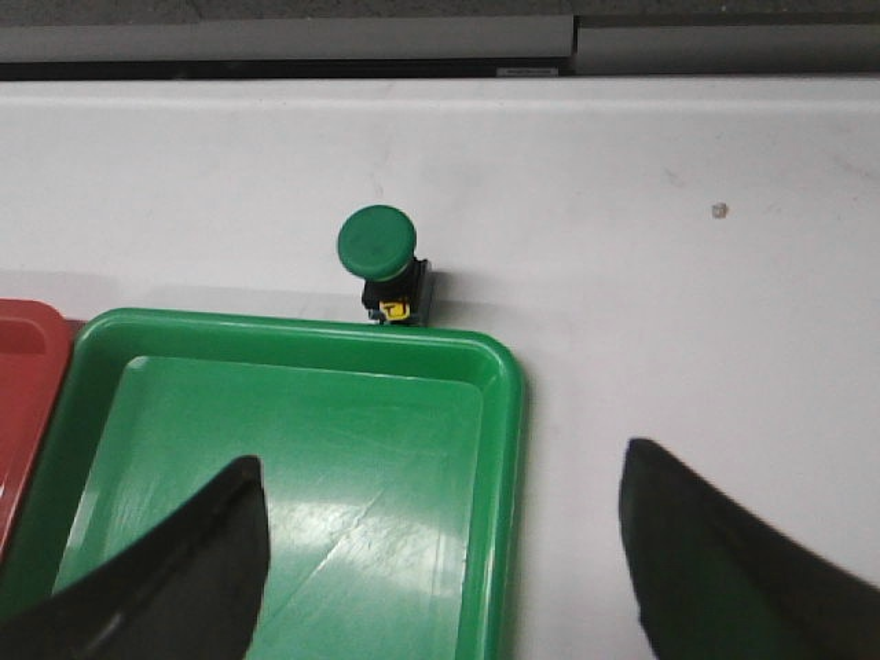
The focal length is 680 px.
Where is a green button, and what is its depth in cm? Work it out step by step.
Position in the image: (377, 239)
Edges: (337, 242), (414, 242)
Apparent size = 414 - 337 = 77 px
Actual size ≈ 3.6 cm
Distance from the camera = focal length × actual size / apparent size = 680 × 3.6 / 77 = 31.8 cm
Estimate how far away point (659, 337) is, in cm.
35.8
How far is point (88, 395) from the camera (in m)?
0.37
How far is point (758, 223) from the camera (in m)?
0.37
